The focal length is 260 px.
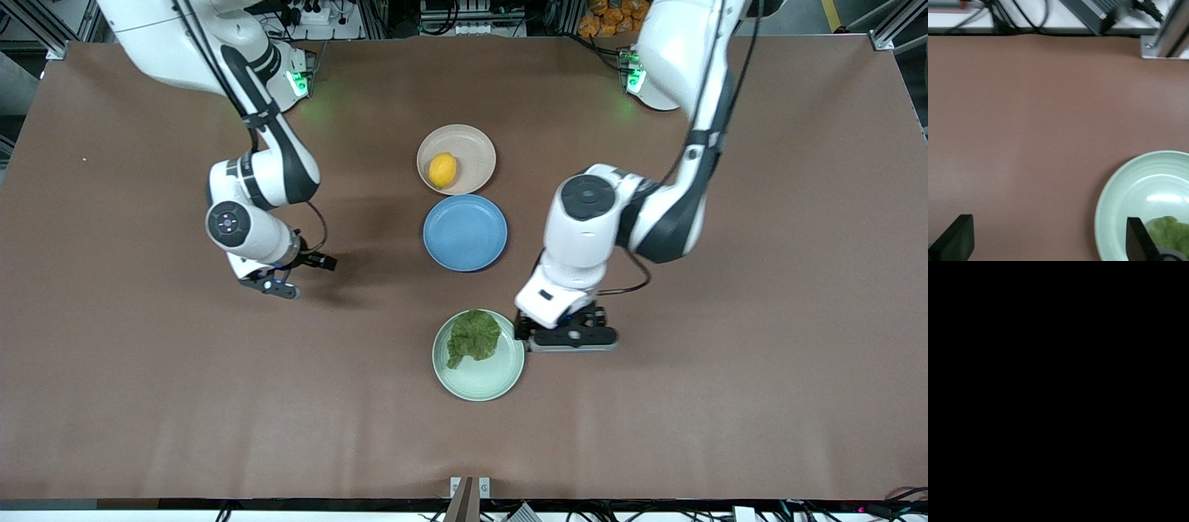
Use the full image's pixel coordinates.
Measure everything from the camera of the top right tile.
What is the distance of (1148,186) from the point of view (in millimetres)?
353

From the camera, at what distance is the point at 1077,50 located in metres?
0.416

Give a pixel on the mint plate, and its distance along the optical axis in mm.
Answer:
[1118, 195], 349 mm

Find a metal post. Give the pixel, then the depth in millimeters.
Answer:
(1171, 41), 359 millimeters

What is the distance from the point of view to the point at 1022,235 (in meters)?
0.348

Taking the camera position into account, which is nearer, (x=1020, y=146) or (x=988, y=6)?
(x=1020, y=146)

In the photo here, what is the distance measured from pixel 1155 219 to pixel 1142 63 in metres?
0.235

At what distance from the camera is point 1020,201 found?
35.9cm

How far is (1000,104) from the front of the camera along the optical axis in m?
0.397

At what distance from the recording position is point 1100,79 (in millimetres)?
402

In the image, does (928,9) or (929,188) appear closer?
(929,188)

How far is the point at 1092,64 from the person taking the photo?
409 millimetres

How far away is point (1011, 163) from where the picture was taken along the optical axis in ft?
1.225

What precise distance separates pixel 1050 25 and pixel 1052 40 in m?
0.025

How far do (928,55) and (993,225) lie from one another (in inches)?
11.31

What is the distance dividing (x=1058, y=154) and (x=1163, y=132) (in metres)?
0.158

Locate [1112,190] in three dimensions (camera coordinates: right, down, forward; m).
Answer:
(0.073, 0.080, 0.346)

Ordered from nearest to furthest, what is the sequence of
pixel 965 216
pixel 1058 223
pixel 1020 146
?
pixel 965 216, pixel 1058 223, pixel 1020 146

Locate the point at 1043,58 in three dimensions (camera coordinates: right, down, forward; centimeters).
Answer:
(-2.4, -11.5, 41.4)
